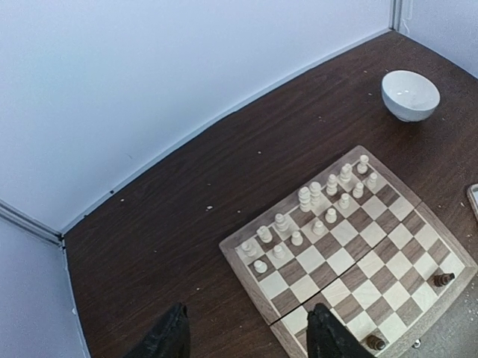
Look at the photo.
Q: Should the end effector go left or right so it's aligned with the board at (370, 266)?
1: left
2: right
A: 2
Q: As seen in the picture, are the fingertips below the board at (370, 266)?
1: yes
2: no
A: 1
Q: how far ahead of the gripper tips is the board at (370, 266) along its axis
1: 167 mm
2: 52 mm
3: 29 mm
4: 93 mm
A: 1
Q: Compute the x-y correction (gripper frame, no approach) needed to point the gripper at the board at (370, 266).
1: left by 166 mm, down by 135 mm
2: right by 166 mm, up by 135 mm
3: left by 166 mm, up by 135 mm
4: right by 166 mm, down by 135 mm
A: 4
